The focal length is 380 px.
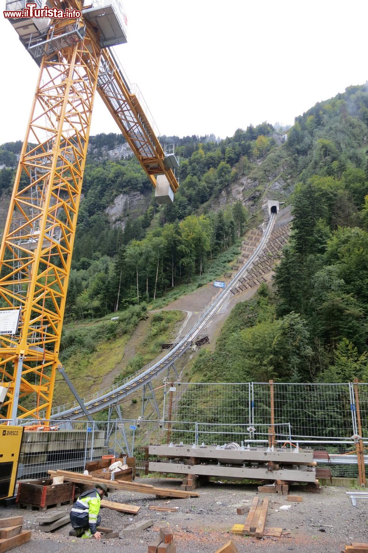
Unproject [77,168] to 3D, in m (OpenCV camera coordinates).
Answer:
(-5.28, -5.34, 18.70)

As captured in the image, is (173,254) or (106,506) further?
(173,254)

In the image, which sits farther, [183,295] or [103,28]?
[183,295]

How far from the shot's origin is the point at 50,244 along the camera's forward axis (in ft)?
52.0

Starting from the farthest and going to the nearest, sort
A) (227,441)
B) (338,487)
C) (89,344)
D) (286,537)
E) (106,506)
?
(89,344), (227,441), (338,487), (106,506), (286,537)

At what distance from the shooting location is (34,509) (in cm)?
721

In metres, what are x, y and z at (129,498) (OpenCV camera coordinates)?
(-1.19, 4.84, 8.24)

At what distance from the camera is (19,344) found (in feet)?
45.4

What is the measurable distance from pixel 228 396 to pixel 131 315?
29.6 meters

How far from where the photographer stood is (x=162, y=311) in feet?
138

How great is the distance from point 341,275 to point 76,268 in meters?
62.0

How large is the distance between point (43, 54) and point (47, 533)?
19959 millimetres

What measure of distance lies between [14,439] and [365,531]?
5986 millimetres

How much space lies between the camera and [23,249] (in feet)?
49.9

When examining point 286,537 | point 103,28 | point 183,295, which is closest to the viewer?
point 286,537

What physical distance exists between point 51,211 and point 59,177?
1640 mm

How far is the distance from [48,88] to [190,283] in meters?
39.1

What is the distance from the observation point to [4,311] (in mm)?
13867

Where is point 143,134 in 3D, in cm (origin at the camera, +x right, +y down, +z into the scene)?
(-254, -882, 2348)

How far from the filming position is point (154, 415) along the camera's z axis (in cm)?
2388

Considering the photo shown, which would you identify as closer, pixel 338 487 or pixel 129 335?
pixel 338 487

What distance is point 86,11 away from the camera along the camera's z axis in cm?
1902

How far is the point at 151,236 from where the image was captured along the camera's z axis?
66.2 metres
